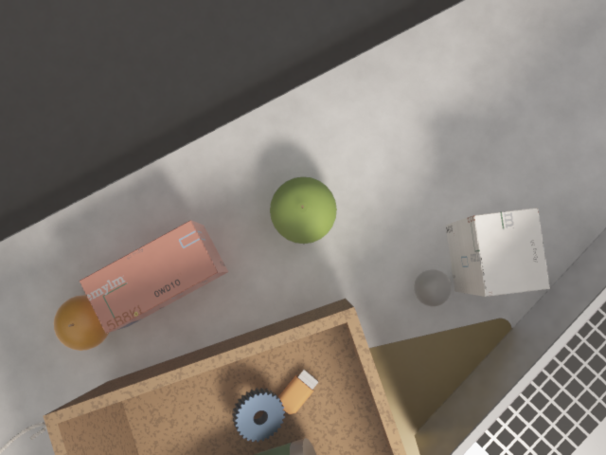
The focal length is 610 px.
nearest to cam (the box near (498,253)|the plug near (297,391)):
box
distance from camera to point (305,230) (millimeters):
662
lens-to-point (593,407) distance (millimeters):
691
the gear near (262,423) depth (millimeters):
675
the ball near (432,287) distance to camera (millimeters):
675
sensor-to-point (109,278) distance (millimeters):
648
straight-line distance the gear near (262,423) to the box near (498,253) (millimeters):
315
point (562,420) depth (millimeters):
690
